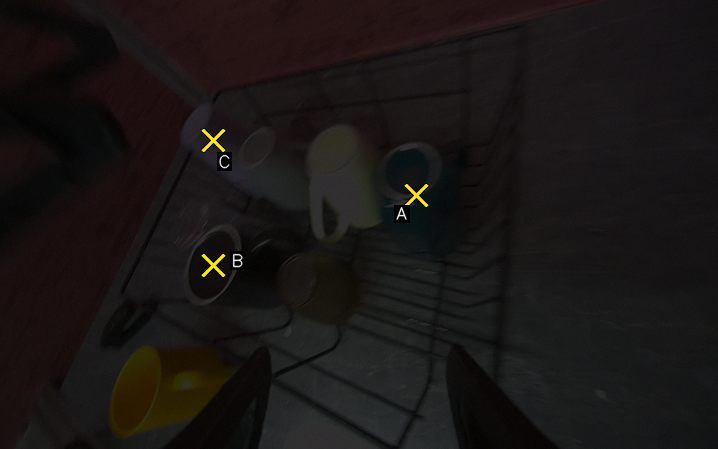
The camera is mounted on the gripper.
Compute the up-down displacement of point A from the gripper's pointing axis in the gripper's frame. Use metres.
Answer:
About 0.02 metres up.
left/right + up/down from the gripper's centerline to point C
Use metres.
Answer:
Needs 0.19 metres left and 0.03 metres up to point at point C.
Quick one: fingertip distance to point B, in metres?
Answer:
Close to 0.23 metres.
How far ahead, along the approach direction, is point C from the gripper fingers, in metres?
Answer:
0.28 metres ahead.
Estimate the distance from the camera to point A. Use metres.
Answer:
About 0.19 metres from the camera.
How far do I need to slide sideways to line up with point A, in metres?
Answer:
Should be 0.04 metres right.
